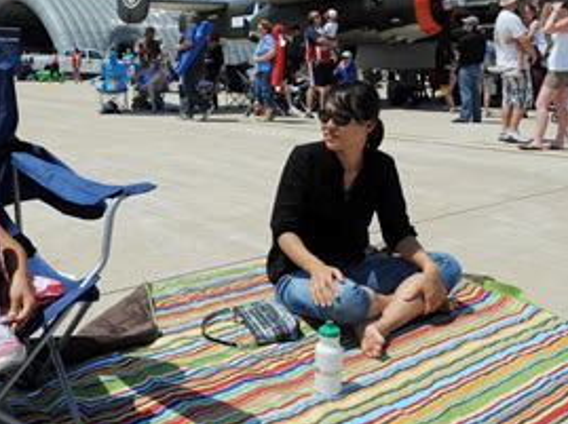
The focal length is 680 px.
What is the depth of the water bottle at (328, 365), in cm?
246.7
